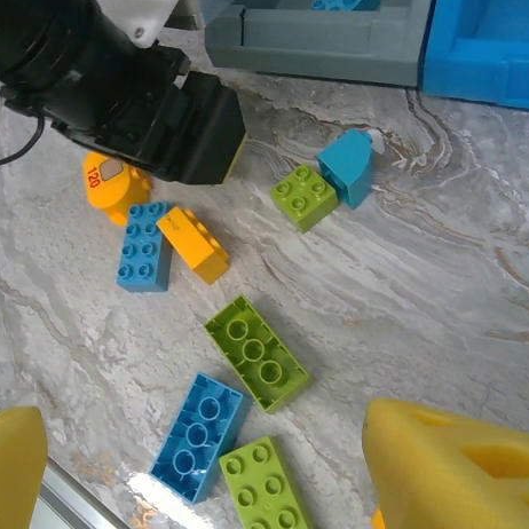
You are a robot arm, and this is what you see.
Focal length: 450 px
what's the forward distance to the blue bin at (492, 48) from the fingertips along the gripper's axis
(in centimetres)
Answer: Around 18.8 cm forward.
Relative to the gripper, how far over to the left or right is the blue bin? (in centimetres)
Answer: 15.5 cm to the right, roughly.
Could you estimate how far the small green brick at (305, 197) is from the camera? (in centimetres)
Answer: Close to 28.5 cm.
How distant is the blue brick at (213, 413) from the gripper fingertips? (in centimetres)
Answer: My estimate: 17.6 cm.
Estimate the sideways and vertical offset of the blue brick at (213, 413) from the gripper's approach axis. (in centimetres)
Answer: Shift 0.8 cm to the right and 12.2 cm down.
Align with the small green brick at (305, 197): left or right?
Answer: Right!
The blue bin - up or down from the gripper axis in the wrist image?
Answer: Go up.
